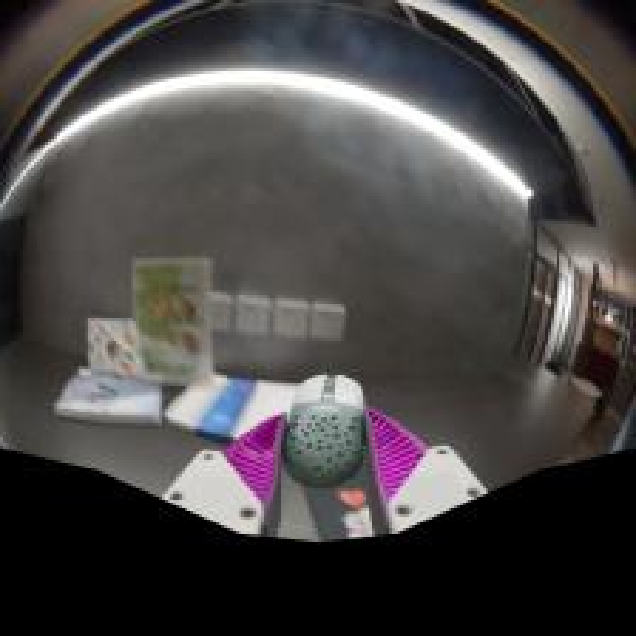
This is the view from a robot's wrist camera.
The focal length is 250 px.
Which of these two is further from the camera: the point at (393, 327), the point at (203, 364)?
the point at (393, 327)
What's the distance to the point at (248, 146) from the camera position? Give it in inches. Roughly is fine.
approx. 21 in
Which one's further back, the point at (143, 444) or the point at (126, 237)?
the point at (126, 237)
